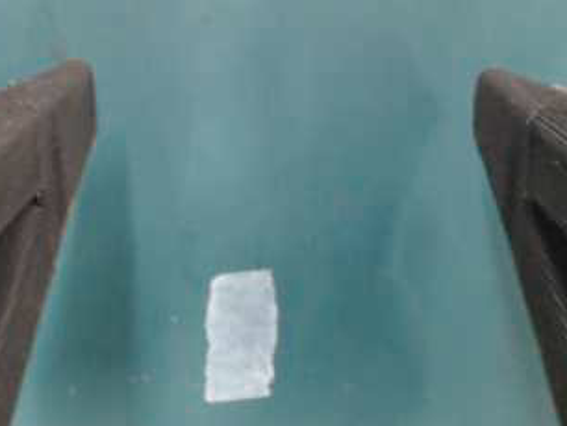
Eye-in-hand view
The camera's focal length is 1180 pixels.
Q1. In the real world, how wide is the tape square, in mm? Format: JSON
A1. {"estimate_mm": 11}

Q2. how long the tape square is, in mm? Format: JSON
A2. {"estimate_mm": 19}

